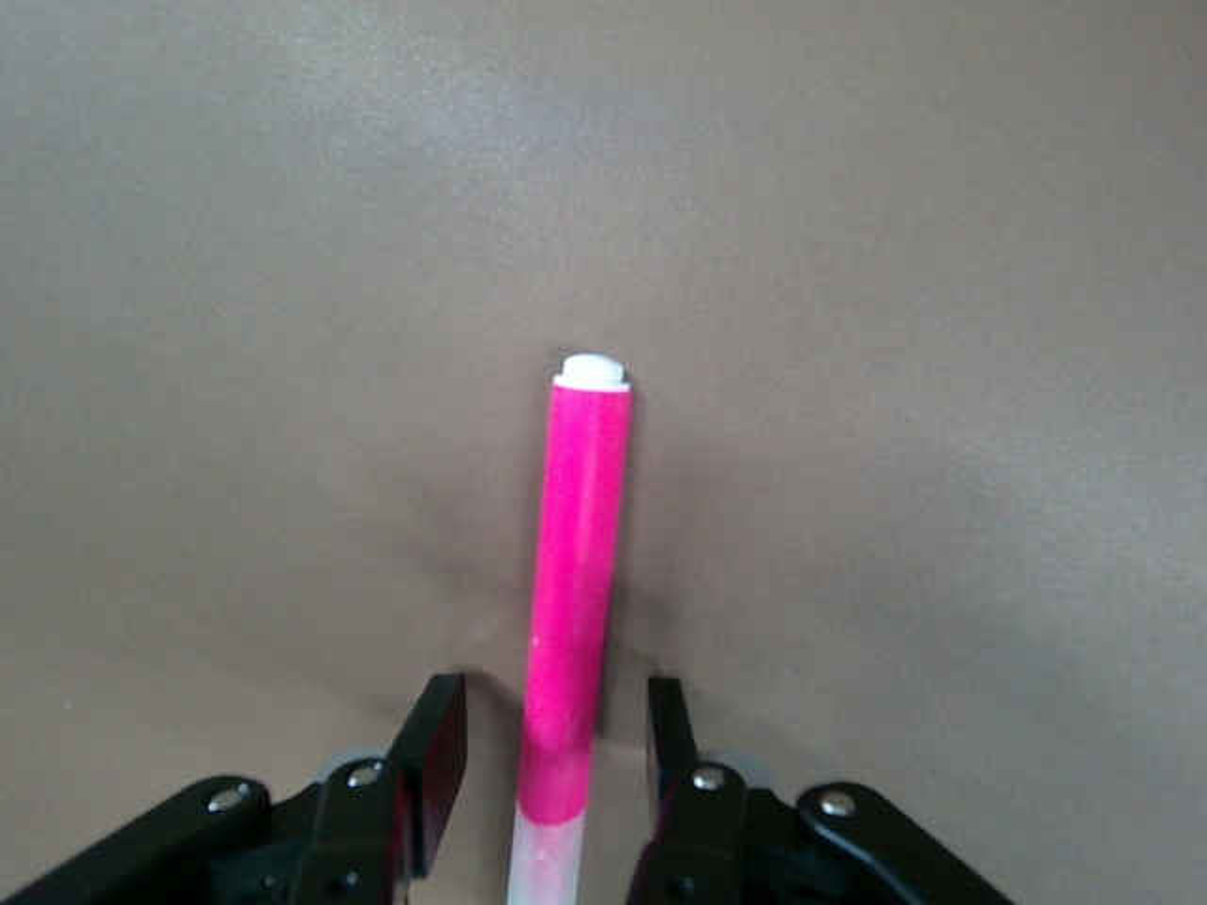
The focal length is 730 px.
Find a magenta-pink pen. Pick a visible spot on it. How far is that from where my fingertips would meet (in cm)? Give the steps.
Where the fingertips would meet: pixel (560, 721), depth ≈ 16.4 cm
Magenta-pink pen: pixel (593, 400), depth ≈ 13.5 cm
Ahead = object depth - fingertip depth = 13.5 - 16.4 = -2.9 cm
Right of the fingertips ≈ 0.8 cm
Down from the fingertips ≈ -7.0 cm
Total distance = sqrt(ahead^2 + right^2 + down^2) = sqrt((-2.9)^2 + 0.8^2 + (-7.0)^2) = 7.6 cm
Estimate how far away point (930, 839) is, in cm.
10.1
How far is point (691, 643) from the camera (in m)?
0.153
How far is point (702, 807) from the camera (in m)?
0.109
